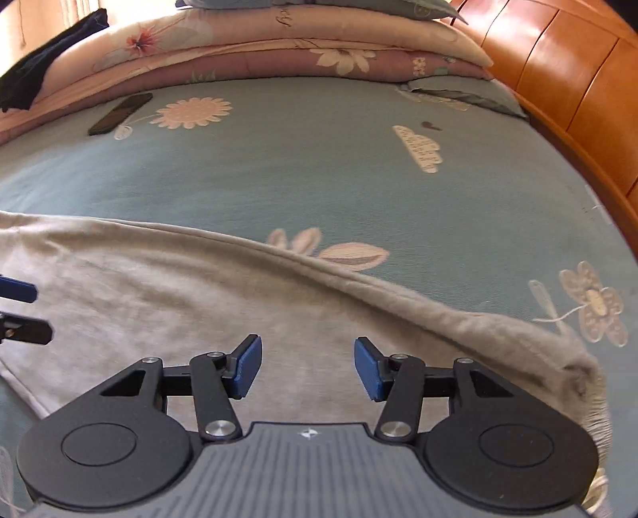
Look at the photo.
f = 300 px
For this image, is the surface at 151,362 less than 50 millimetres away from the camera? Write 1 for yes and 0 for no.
0
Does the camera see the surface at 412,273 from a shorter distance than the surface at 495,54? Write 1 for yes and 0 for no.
1
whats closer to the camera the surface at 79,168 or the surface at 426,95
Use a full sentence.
Comparing the surface at 79,168 with the surface at 426,95, the nearer to the camera is the surface at 79,168.
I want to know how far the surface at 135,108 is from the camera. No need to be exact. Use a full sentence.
The distance from the camera to the surface at 135,108 comes out to 471 millimetres.
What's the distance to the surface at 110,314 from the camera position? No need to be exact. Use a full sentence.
The distance from the camera to the surface at 110,314 comes out to 224 millimetres.
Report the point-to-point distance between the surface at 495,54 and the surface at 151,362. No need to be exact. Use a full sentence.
From the surface at 495,54 to the surface at 151,362 it is 1243 millimetres.
